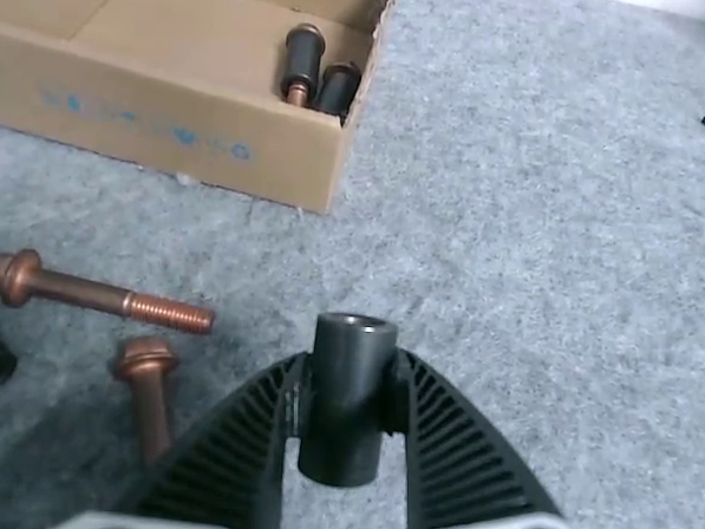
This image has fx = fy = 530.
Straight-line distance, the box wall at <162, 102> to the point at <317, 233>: 7.7 centimeters.
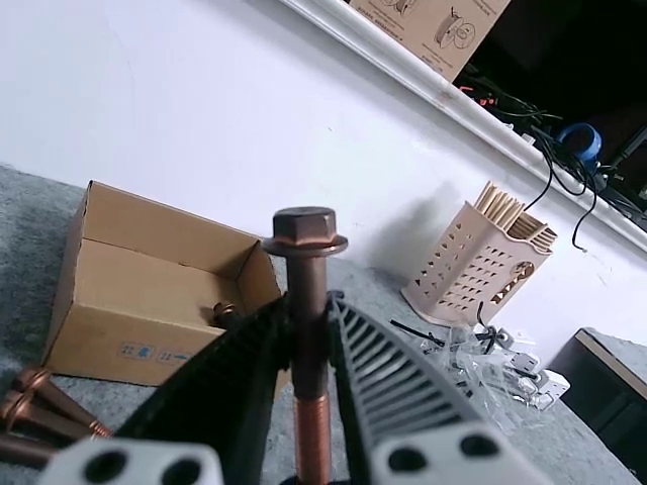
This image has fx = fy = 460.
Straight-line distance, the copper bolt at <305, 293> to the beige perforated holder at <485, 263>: 53.2 centimeters.
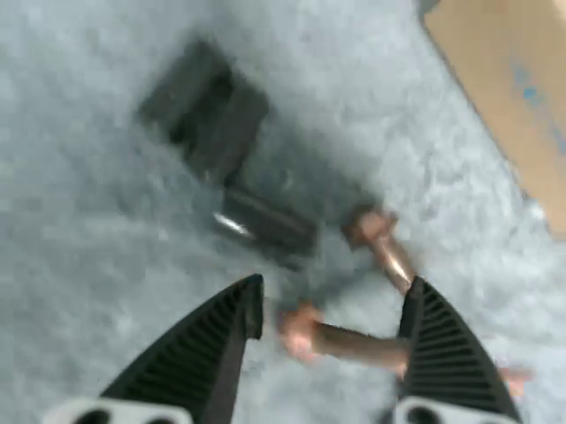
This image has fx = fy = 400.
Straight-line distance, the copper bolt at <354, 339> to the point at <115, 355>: 8.1 centimeters.
